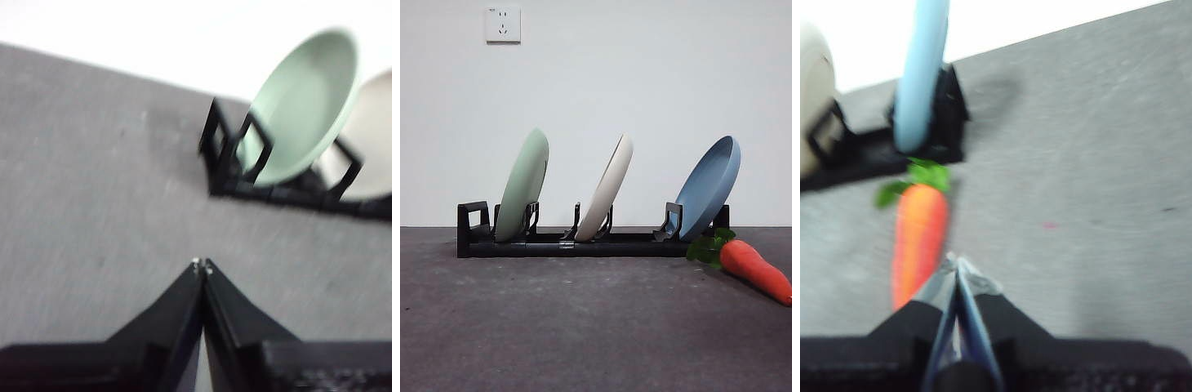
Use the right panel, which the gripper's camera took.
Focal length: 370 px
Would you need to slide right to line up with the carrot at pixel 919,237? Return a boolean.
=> false
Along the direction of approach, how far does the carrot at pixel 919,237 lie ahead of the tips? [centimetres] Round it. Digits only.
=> 16
